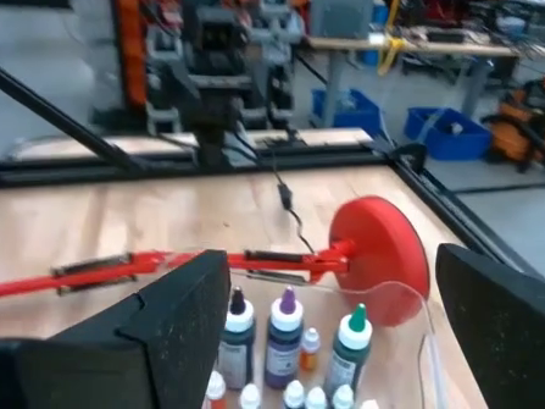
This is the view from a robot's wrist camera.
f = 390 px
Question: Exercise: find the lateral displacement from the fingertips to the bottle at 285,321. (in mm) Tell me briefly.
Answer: Measured left/right from the fingertips, the bottle at 285,321 sits 20 mm to the left.

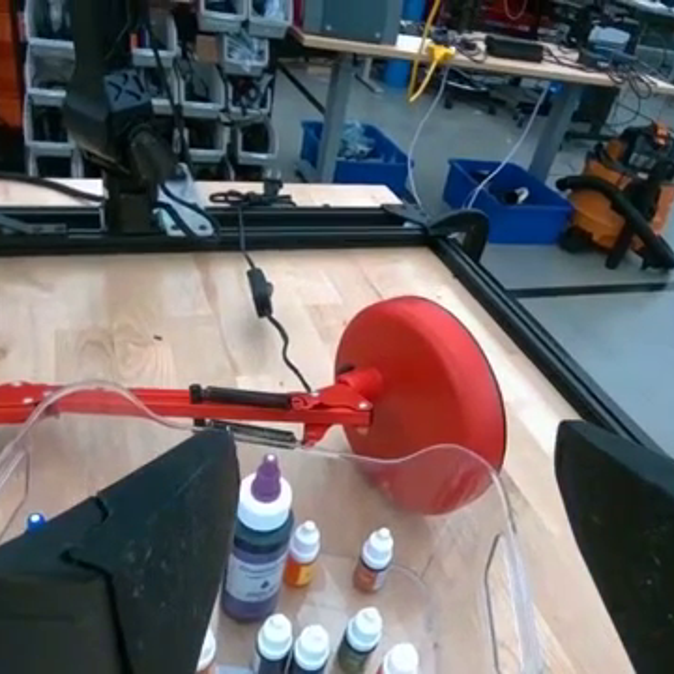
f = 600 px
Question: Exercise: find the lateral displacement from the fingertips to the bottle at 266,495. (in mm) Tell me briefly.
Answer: Measured left/right from the fingertips, the bottle at 266,495 sits 48 mm to the left.

